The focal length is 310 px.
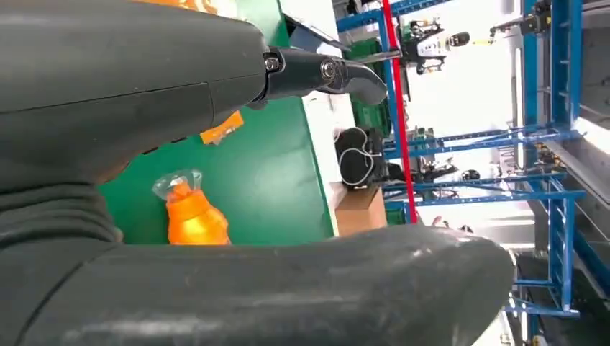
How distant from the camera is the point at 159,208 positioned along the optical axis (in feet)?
1.392

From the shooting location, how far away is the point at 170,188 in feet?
1.307

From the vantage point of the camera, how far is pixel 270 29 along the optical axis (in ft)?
2.447
